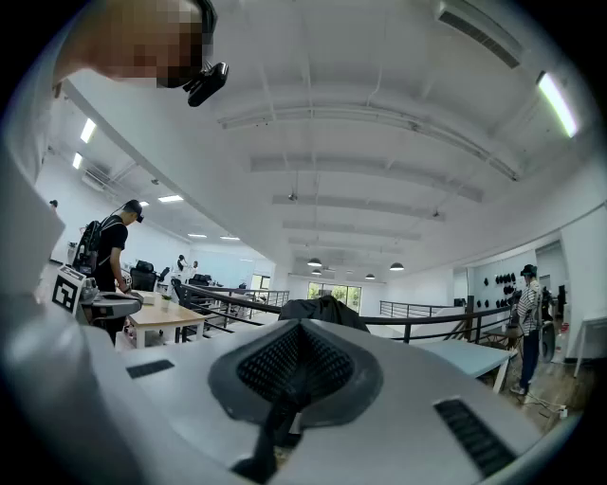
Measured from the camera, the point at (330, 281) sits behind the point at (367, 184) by 12.6 ft.
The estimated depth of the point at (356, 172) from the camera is 8.3 ft.
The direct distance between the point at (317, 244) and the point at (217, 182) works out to 15.8 ft.
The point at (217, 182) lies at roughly 6.7 ft from the camera.
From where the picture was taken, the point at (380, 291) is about 21.8 ft away.
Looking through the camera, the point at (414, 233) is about 15.4 ft away.
